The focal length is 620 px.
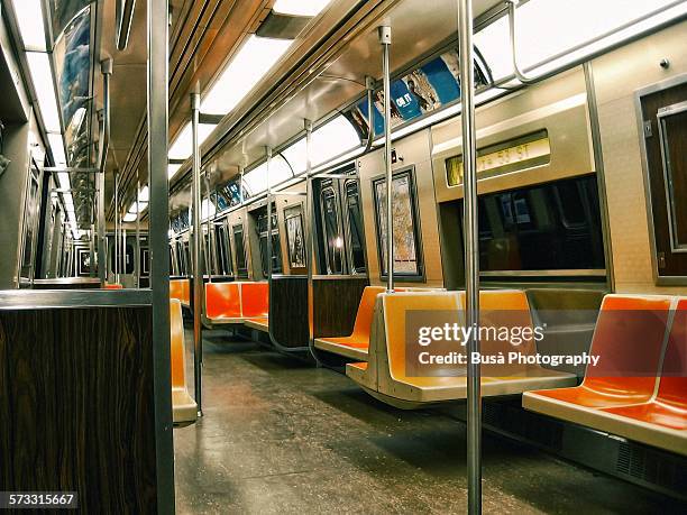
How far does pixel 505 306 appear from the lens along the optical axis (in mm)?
4379

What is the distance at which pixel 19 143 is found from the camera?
5348 mm

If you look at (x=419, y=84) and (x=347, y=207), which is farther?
(x=347, y=207)

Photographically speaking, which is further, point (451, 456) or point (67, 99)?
point (67, 99)

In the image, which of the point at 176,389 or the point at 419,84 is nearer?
the point at 176,389

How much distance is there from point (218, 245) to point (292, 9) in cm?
1104

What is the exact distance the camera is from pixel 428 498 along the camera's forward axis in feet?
10.2

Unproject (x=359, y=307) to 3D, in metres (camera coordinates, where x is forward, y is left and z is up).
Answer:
(6.41, -0.17, -0.52)

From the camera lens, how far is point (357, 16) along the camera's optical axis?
3.78 m

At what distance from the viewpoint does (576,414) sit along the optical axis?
3.03 m

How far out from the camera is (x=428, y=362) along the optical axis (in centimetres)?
419

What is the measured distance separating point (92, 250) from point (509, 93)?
34.3 feet

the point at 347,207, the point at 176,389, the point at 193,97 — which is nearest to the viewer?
the point at 176,389

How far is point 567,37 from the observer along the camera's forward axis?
391 cm

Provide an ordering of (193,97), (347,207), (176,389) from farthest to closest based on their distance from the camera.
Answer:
(347,207) > (193,97) > (176,389)

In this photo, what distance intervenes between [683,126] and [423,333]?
1.99m

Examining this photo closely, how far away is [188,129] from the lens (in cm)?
675

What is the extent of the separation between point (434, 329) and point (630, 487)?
152 centimetres

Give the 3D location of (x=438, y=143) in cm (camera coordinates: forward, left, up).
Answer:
(543, -83, 100)

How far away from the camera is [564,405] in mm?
3121

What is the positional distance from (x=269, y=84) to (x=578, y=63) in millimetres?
2356

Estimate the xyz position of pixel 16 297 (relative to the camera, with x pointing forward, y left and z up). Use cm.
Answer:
(146, 77, -9)

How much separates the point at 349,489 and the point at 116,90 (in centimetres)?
445
